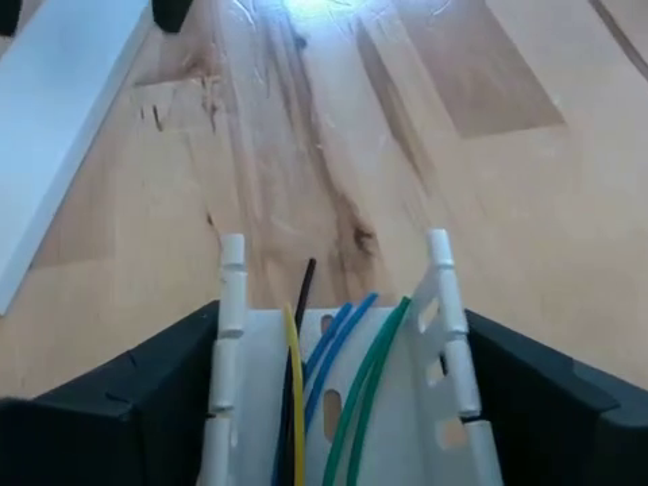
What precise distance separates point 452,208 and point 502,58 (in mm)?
87

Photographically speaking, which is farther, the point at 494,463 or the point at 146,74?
the point at 146,74

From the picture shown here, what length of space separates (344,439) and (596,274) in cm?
9.6

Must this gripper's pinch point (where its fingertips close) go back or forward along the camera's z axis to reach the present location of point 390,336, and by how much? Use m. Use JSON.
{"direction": "forward", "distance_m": 0.020}

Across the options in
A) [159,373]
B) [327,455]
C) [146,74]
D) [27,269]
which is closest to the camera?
[159,373]

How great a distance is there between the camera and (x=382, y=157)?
0.167m

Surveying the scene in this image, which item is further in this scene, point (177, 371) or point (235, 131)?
point (235, 131)

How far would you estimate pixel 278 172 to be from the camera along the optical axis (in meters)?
0.162

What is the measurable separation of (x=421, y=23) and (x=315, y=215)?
119 mm

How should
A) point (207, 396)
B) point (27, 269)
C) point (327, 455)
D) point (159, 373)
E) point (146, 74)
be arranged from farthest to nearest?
point (146, 74), point (27, 269), point (327, 455), point (207, 396), point (159, 373)

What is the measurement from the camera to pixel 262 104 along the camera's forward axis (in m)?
0.179

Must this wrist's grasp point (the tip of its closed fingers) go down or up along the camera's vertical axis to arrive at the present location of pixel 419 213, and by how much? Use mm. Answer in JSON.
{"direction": "up", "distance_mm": 30}

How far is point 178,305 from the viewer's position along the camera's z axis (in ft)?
0.440

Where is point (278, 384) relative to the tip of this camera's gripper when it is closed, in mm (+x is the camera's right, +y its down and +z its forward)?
(-16, 20, 14)

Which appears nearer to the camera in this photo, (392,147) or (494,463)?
(494,463)

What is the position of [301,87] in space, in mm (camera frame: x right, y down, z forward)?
(-10, -66, 185)

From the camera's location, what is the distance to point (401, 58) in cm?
19.6

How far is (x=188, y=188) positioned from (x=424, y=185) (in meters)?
0.086

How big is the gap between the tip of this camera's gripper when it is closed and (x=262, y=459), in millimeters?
42

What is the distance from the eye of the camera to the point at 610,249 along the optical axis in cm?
15.0

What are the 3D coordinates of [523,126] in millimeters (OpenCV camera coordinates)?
(78, -46, 177)

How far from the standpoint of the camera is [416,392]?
0.124m

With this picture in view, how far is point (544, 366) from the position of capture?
73mm

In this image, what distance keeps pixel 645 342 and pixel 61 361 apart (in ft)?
0.569

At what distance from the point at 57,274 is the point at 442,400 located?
4.89 inches

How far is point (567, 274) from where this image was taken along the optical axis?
14.5 centimetres

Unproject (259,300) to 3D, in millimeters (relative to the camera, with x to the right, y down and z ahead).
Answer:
(-20, 18, 136)
